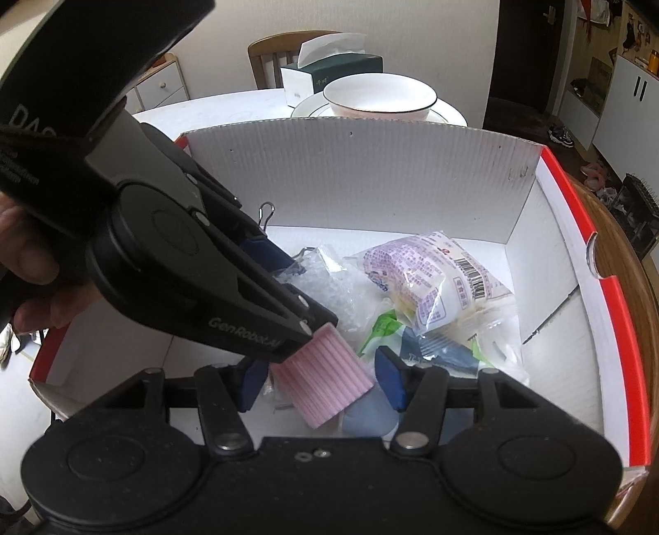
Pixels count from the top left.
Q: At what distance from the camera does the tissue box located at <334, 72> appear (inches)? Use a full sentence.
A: Relative to the camera, the tissue box located at <334, 72> sits at a depth of 14.9 inches.
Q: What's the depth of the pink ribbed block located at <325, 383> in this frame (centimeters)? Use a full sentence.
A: The estimated depth of the pink ribbed block located at <325, 383> from the camera is 14.6 centimeters.
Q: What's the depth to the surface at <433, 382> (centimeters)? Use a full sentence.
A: The z-distance from the camera to the surface at <433, 382> is 8.4 centimeters.
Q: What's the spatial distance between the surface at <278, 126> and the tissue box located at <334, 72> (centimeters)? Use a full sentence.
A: Between the surface at <278, 126> and the tissue box located at <334, 72>, the distance is 27.2 centimeters.
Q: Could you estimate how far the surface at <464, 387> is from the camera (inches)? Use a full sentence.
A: From the viewpoint of this photo, the surface at <464, 387> is 3.3 inches away.
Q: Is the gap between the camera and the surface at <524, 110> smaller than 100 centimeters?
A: no
